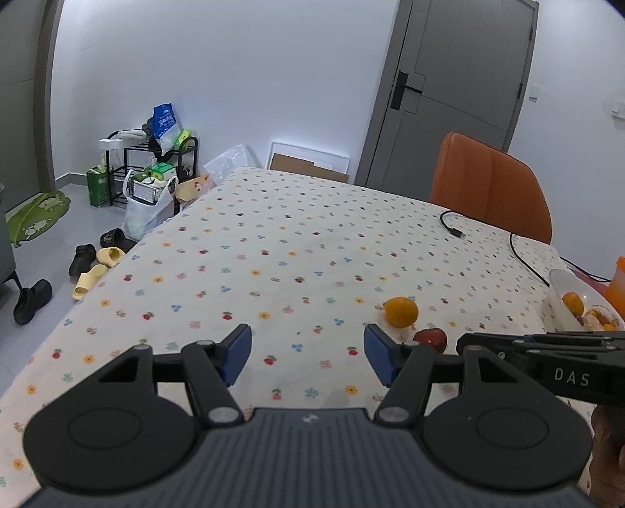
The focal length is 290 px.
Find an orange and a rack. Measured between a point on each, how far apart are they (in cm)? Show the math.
Orange: pixel (400, 309), depth ≈ 21.2 cm
Rack: pixel (190, 145), depth ≈ 156.7 cm
Gap in the image plane ≈ 109.5 cm
Depth gap = 156.7 - 21.2 = 135.5 cm
Straight-line distance = √(gap in the image plane² + depth gap²) = √(109.5² + 135.5²) = 174.2 cm
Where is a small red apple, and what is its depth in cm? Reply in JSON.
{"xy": [434, 337], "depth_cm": 19.0}
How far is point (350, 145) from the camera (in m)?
1.579
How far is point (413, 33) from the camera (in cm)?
115.8
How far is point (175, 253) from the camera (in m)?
0.238
